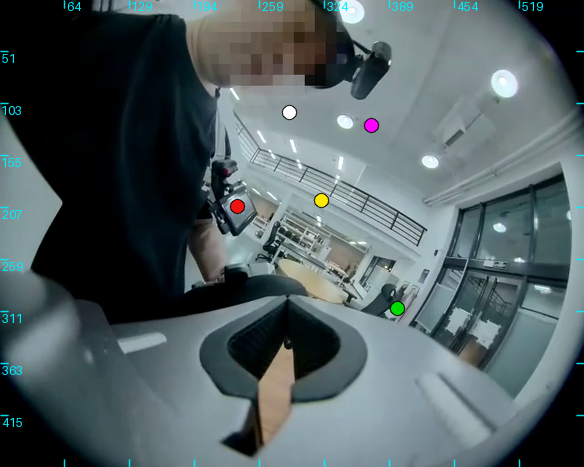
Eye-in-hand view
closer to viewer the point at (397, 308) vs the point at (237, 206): point at (237, 206)
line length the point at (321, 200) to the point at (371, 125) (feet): 8.8
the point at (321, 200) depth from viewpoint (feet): 14.7
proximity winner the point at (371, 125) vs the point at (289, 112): point at (371, 125)
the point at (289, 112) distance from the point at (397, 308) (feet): 21.8
